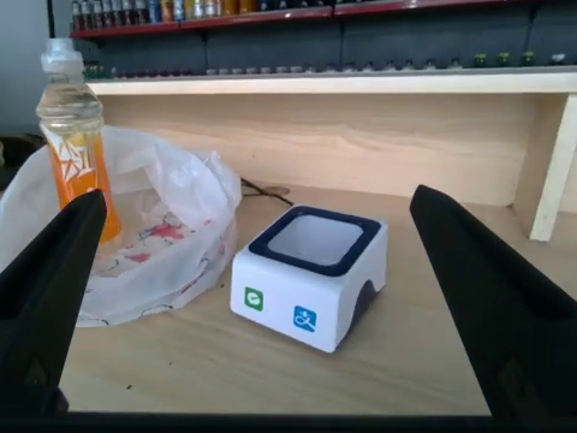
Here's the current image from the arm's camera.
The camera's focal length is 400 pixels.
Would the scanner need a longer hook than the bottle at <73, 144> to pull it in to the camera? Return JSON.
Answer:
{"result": "no"}
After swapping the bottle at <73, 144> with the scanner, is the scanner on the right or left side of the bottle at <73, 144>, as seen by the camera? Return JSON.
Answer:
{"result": "left"}
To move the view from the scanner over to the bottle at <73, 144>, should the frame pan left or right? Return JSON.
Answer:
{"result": "left"}
